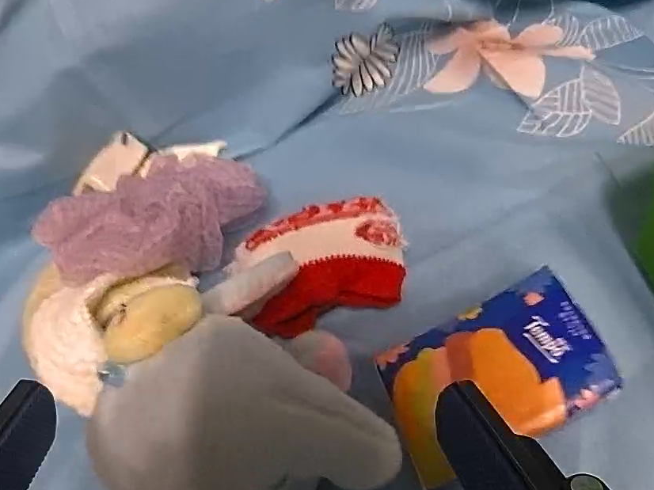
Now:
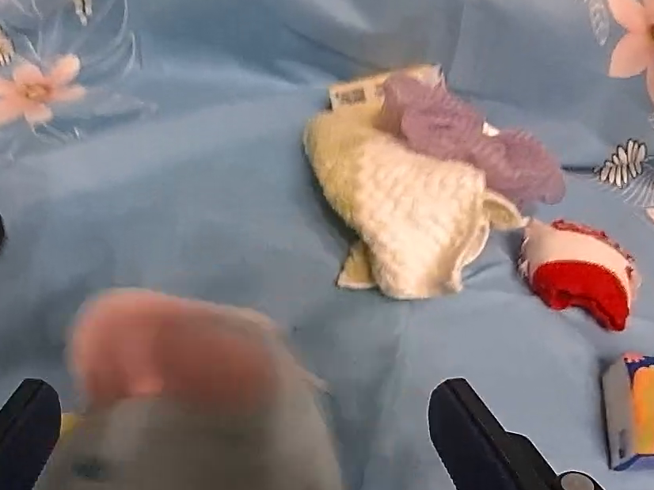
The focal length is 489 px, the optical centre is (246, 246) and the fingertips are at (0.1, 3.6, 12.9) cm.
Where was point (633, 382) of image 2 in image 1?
[395, 395]
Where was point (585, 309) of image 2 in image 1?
[342, 305]
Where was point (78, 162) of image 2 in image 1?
out of view
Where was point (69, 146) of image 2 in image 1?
out of view
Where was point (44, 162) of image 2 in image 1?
out of view
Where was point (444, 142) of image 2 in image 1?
[77, 268]
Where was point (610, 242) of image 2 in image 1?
[324, 214]
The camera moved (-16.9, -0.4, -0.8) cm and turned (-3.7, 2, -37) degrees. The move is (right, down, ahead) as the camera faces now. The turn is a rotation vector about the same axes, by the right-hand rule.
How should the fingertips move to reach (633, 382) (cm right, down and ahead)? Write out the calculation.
Same point in image 1: (395, 395)
Lens distortion: too large to triangulate
Depth ≈ 16.5 cm
Right of the camera ≈ 17.7 cm
Down from the camera ≈ 6.2 cm
Offset = (right, down, depth) − fingertips = (17.7, 6.2, 16.5) − (0.1, 3.6, 12.9) = (17.6, 2.6, 3.6) cm
Between the fingers? no
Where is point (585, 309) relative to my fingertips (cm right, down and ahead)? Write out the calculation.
Same point in image 1: (342, 305)
Lens distortion: too large to triangulate
Depth ≈ 21.8 cm
Right of the camera ≈ 18.5 cm
Down from the camera ≈ 3.4 cm
Offset = (right, down, depth) − fingertips = (18.5, 3.4, 21.8) − (0.1, 3.6, 12.9) = (18.4, -0.2, 8.9) cm
Between the fingers? no
